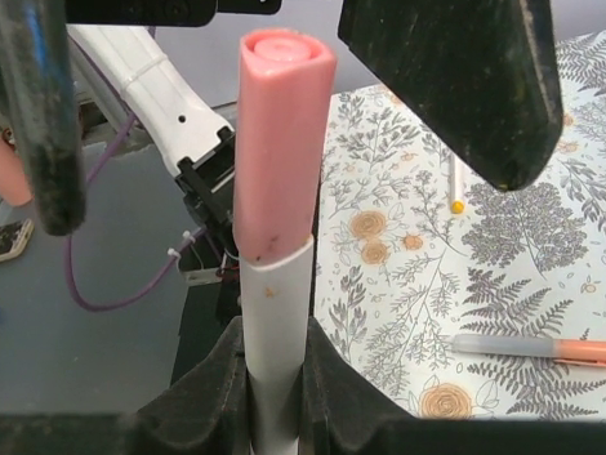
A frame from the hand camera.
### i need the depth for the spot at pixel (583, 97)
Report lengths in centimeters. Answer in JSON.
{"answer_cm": 57.9}

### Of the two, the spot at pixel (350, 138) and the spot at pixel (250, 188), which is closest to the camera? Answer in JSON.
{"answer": "spot at pixel (250, 188)"}

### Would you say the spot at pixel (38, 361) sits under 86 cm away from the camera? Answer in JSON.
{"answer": true}

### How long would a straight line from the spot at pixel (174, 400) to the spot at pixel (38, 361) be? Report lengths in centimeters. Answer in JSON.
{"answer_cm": 57.5}

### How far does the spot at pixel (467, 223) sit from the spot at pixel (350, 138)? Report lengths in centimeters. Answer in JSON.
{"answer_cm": 20.8}

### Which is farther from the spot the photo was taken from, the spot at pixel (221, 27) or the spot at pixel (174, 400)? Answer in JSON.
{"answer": "spot at pixel (221, 27)"}

